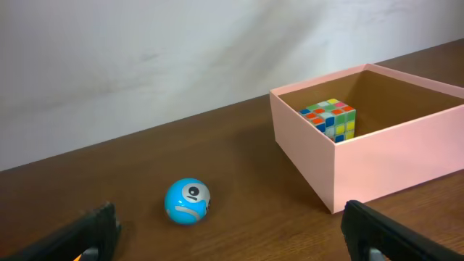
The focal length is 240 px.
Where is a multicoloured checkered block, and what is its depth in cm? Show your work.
Pixel: (330, 115)
Opposite edges: (317, 104), (354, 133)
Size in the image = √((354 - 317)² + (133 - 104)²) = 47 px
Actual size ≈ 7.6 cm
Distance = focal length · actual size / size in the image = 240 · 7.6 / 47 = 38.8 cm
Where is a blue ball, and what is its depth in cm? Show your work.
Pixel: (187, 200)
Opposite edges: (187, 178), (187, 224)
Size in the image = 224 - 178 = 46 px
Actual size ≈ 5.5 cm
Distance = focal length · actual size / size in the image = 240 · 5.5 / 46 = 28.7 cm
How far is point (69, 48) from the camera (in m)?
0.494
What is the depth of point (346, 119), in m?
0.370
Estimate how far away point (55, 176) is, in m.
0.497
